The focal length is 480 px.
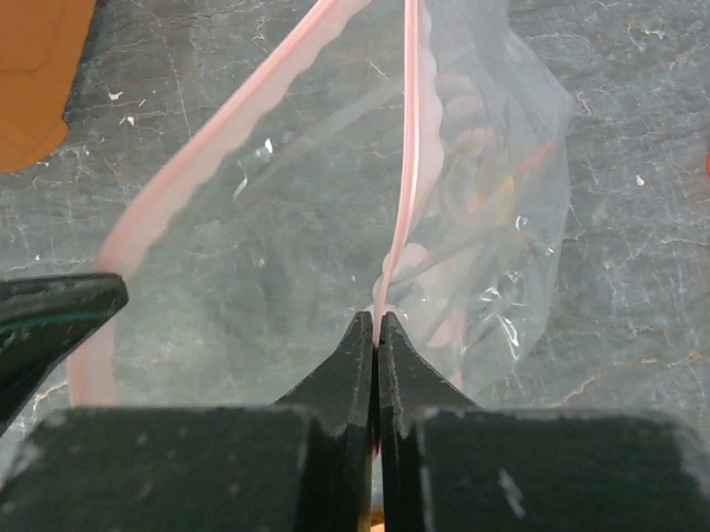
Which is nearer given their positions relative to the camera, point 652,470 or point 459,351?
point 652,470

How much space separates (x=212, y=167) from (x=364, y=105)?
13.5 cm

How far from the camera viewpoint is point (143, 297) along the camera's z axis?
375 millimetres

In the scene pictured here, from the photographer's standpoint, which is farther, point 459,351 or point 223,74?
point 223,74

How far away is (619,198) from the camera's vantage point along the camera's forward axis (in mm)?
404

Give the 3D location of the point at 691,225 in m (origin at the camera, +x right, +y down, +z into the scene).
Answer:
(0.297, -0.036, 0.403)

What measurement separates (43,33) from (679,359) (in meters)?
0.534

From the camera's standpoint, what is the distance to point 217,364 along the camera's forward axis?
369 millimetres

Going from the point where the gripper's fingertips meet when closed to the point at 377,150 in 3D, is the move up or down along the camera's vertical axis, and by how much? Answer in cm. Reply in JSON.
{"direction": "up", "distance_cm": 11.4}

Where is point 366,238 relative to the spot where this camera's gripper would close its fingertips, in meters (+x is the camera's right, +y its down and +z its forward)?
(0.003, -0.039, 0.240)

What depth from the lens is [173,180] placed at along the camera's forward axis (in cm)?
39.0

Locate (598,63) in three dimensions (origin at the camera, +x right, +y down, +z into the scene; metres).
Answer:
(0.223, -0.185, 0.424)

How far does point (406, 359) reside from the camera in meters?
0.102

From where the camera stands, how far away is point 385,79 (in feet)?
1.331

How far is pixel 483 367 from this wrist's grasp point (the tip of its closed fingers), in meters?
0.253

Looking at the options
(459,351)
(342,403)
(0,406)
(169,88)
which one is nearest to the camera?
(342,403)

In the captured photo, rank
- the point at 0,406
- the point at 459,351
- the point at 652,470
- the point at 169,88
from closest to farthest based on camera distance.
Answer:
the point at 652,470 < the point at 0,406 < the point at 459,351 < the point at 169,88

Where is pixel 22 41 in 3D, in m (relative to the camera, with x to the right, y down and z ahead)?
(-0.206, -0.139, 0.308)

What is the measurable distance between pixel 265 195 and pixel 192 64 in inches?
5.10

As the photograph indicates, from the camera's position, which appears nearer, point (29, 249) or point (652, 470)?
point (652, 470)

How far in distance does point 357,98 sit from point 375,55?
0.040m

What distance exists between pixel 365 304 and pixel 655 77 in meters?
0.340

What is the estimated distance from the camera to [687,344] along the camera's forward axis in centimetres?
38.6

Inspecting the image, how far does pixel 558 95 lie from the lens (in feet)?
1.369

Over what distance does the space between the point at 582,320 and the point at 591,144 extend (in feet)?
0.513

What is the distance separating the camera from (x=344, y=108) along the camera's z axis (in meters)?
0.404

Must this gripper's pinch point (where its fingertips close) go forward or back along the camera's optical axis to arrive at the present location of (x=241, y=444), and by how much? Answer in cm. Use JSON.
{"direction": "back", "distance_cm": 11.7}
